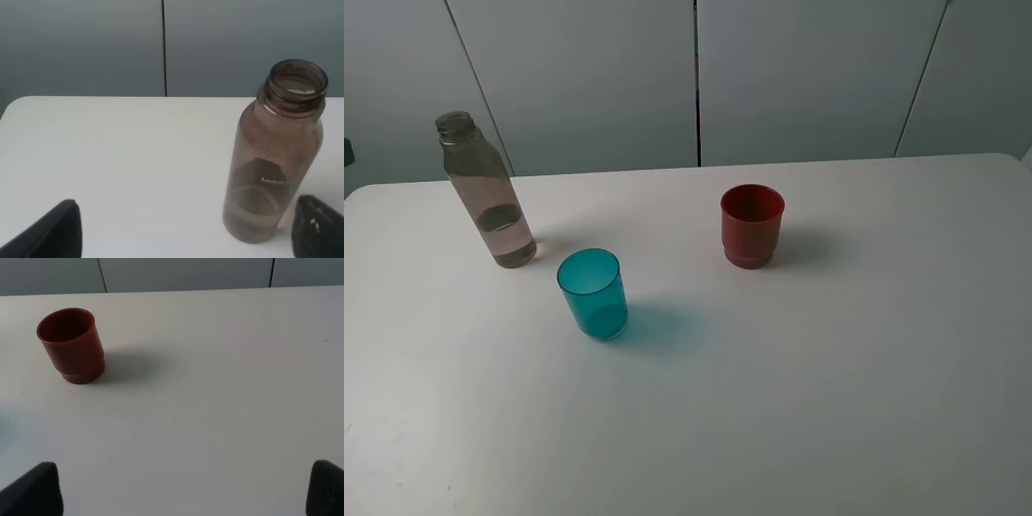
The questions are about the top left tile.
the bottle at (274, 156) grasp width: 6cm
